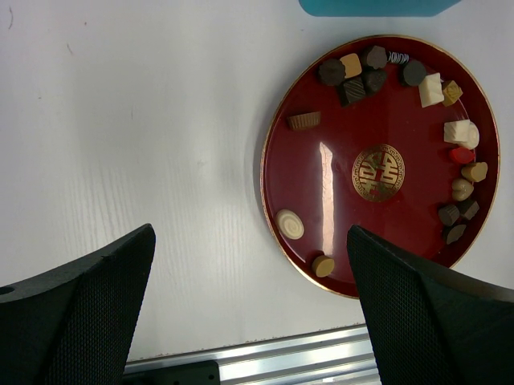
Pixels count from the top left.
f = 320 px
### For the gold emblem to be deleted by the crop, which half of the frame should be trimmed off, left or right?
right

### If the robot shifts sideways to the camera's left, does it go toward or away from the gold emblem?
away from

